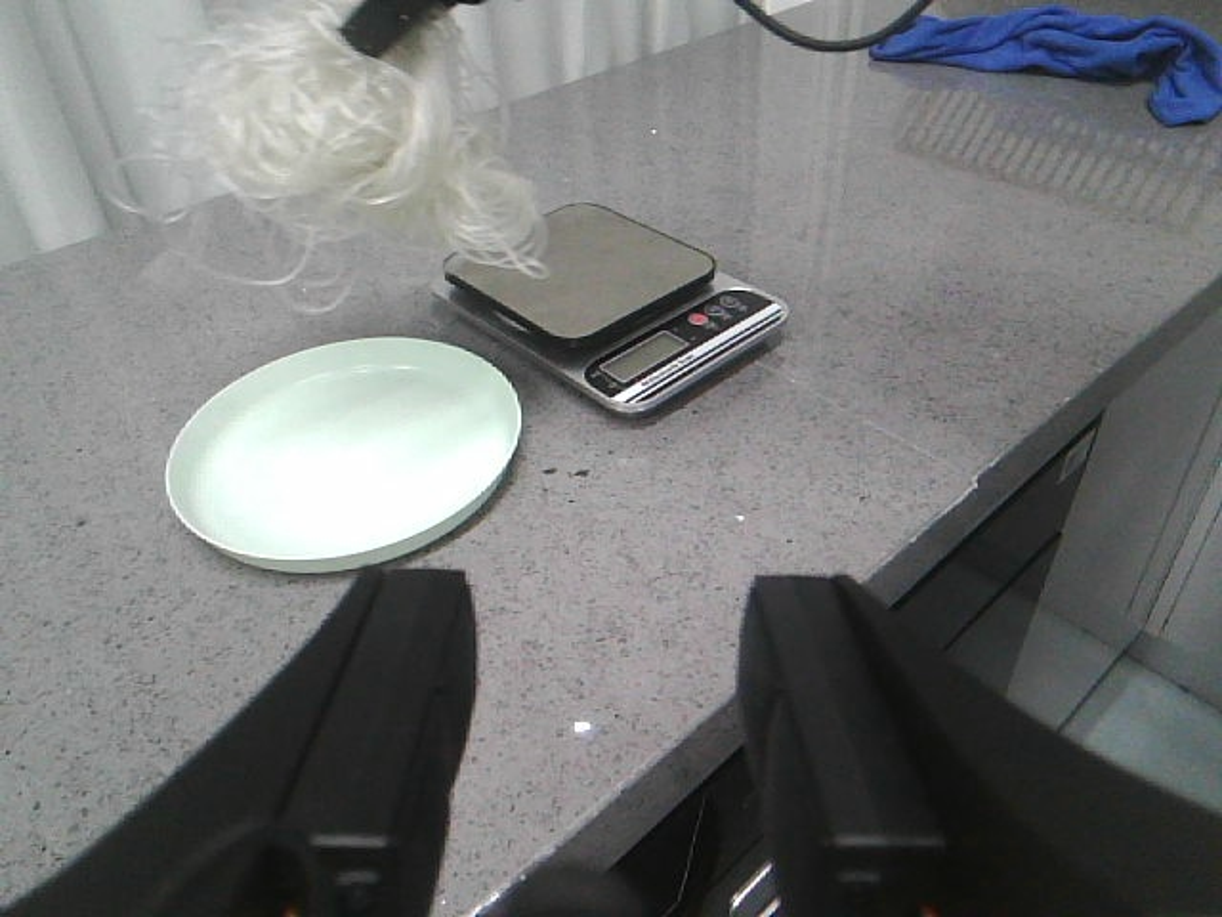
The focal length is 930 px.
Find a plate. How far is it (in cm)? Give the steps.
Location: (340, 457)
Endpoints: (170, 499), (520, 411)
Size in pixels = sqrt((520 - 170)**2 + (499 - 411)**2) = 361 px
Physical size ~ 17.9 cm
Distance from the camera = focal length * physical size / size in pixels = 930 * 17.9 / 361 = 46.1 cm
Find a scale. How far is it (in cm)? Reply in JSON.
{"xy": [634, 316], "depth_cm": 55.8}
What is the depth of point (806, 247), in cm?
68.5
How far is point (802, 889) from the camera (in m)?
0.087
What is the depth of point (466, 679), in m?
0.108
